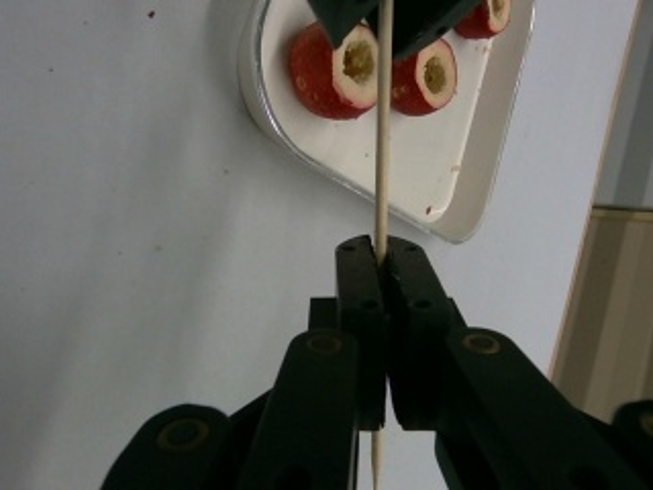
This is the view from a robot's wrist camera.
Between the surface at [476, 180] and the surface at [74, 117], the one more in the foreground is the surface at [74, 117].
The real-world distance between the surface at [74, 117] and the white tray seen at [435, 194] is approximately 15.6 cm.
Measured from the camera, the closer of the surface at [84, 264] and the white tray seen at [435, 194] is the surface at [84, 264].
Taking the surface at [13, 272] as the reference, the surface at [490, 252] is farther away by 17.4 cm.
